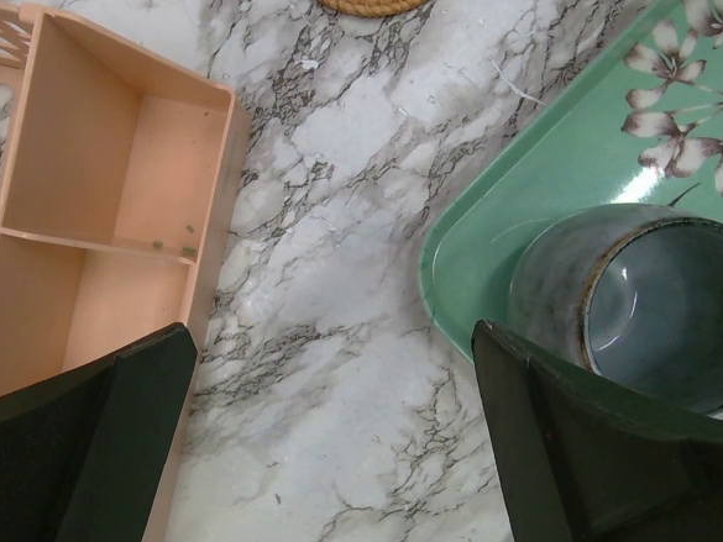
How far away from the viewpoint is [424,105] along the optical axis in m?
0.266

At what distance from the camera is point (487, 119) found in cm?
26.7

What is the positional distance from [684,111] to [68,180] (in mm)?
315

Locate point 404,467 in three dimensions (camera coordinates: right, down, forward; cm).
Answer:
(2.4, 11.0, 27.1)

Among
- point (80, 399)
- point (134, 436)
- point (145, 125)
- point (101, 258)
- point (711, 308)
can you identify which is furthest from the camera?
point (145, 125)

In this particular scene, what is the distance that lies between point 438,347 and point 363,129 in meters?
0.127

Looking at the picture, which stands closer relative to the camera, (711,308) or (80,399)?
(80,399)

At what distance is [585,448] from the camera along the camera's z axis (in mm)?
80

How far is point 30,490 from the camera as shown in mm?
73

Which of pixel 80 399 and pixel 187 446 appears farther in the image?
pixel 187 446

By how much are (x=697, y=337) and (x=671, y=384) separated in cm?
2.6

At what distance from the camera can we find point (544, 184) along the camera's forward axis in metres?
0.265

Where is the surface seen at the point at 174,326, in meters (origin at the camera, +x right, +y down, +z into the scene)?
(-0.054, 0.016, 0.139)

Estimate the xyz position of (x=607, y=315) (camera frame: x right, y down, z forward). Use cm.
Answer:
(13.1, 2.4, 25.9)

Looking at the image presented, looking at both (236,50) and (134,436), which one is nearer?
(134,436)

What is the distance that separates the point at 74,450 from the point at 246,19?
0.806 feet

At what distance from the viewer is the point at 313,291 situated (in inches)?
10.53

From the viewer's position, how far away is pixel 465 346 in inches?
10.09

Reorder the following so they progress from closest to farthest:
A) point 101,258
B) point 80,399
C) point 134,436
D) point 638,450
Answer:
point 638,450 → point 80,399 → point 134,436 → point 101,258

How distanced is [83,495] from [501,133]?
251 millimetres

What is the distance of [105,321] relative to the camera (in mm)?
242

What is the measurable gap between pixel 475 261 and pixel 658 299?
0.308 ft

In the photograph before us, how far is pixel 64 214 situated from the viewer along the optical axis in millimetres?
212
